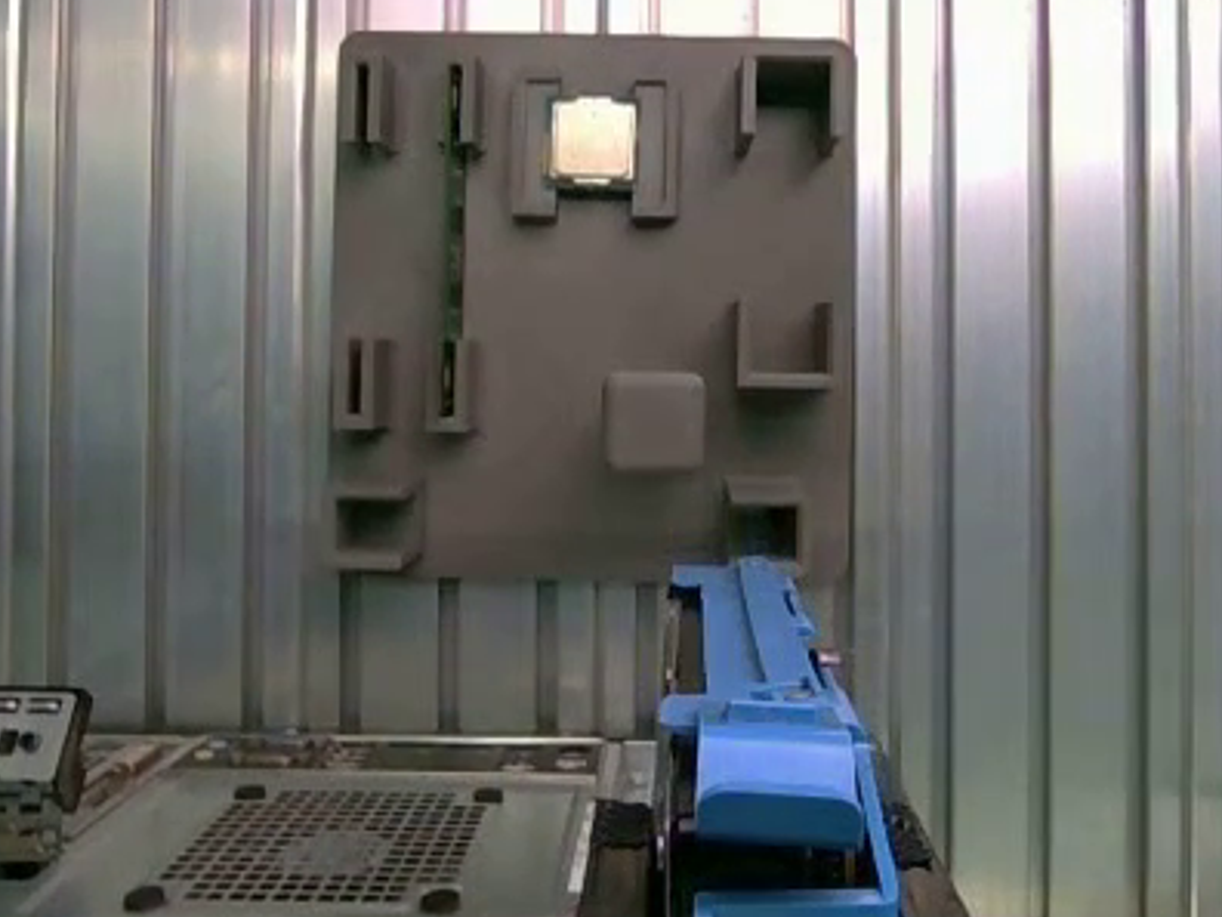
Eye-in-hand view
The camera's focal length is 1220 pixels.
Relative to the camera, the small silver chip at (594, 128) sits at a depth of 47.3 centimetres.
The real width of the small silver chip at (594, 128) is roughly 3.2 centimetres.
